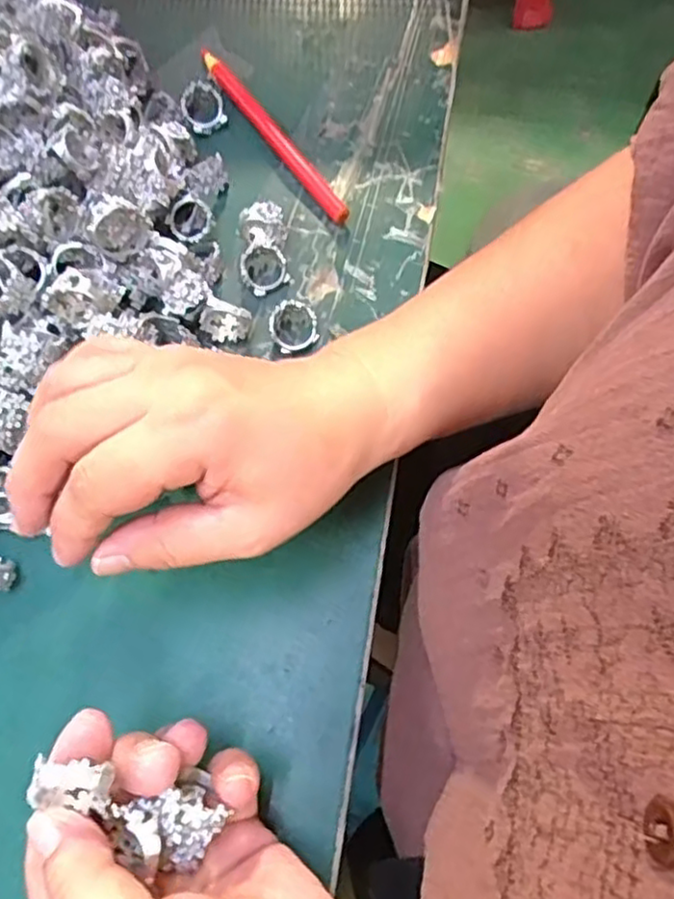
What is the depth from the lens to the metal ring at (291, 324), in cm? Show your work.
Opposite edges: (293, 299), (293, 355)
Physical size across the line of sight ≈ 2.6 cm
Size in pixels = 355 − 299 = 56 px
Focal length ≈ 690 px
Distance = focal length × physical size / size in pixels = 690 × 2.6 / 56 = 32.0 cm
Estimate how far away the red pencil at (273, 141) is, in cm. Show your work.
Opposite edges: (201, 49), (345, 221)
Physical size across the line of sight ≈ 12.0 cm
Size in pixels = √((345 − 201)² + (221 − 49)²) = 224 px
Distance = focal length × physical size / size in pixels = 690 × 12.0 / 224 = 37.0 cm
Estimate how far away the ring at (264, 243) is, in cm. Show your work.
Opposite edges: (262, 200), (264, 296)
Physical size across the line of sight ≈ 4.6 cm
Size in pixels = √((264 − 262)² + (296 − 200)²) = 96 px
Distance = focal length × physical size / size in pixels = 690 × 4.6 / 96 = 33.1 cm
